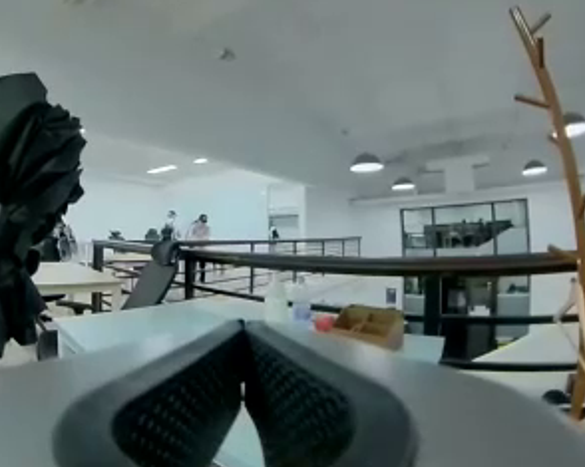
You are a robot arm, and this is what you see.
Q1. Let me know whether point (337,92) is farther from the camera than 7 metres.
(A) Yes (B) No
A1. (B)

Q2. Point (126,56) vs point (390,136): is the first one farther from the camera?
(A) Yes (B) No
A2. (B)

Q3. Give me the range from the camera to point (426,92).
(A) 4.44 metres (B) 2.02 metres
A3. (A)

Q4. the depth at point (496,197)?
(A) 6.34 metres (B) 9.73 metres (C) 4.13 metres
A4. (A)

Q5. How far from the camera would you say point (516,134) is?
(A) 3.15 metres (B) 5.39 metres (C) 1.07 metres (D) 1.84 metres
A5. (B)

